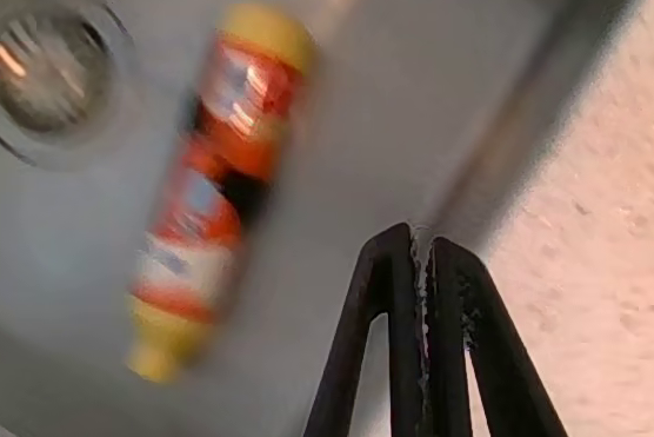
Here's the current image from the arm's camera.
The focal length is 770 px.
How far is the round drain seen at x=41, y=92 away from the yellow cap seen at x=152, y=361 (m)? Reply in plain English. Straight-line distance, the round drain seen at x=41, y=92 to the yellow cap seen at x=152, y=361: 0.191 metres.
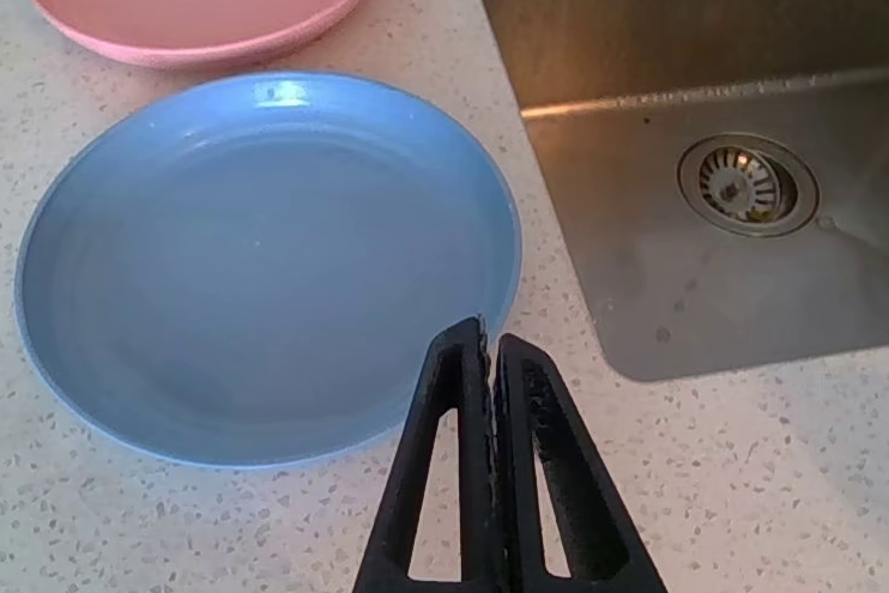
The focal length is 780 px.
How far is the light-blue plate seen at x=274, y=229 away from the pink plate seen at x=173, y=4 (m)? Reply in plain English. Straight-line distance, the light-blue plate seen at x=274, y=229 to the pink plate seen at x=173, y=4: 0.172 metres.
